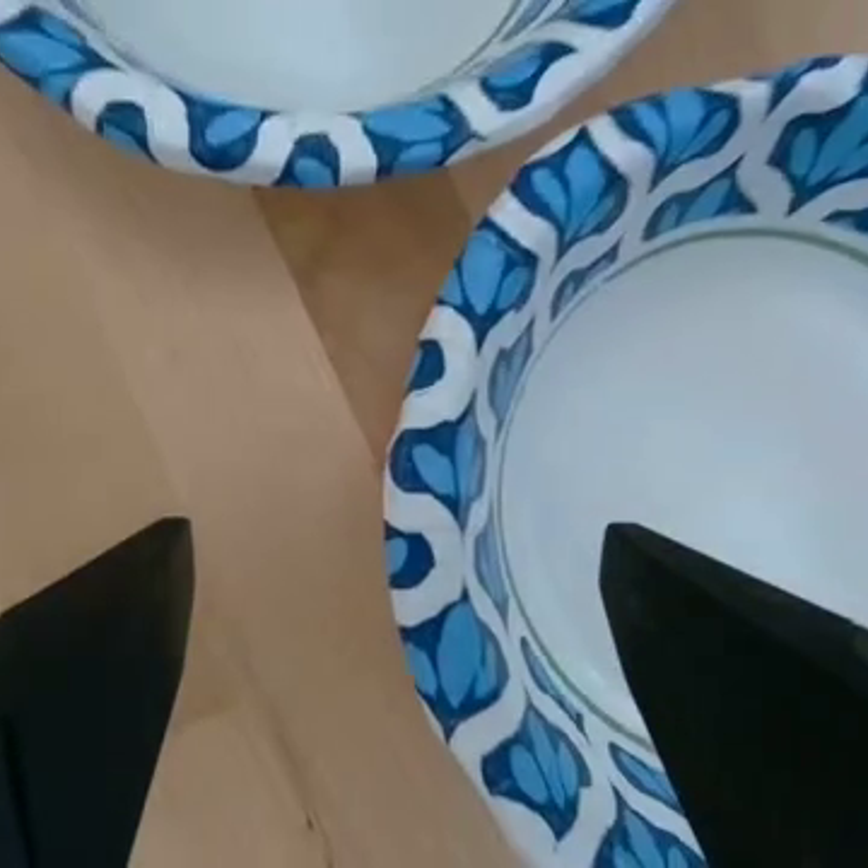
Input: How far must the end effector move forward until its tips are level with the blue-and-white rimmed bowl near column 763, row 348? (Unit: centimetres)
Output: The gripper's remaining advance to be level with the blue-and-white rimmed bowl near column 763, row 348 is 9.2 cm.
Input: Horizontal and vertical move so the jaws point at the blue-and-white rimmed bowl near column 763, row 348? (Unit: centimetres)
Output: The lateral and vertical move bringing the gripper in line with the blue-and-white rimmed bowl near column 763, row 348 is 9.4 cm to the right and 0.8 cm up.
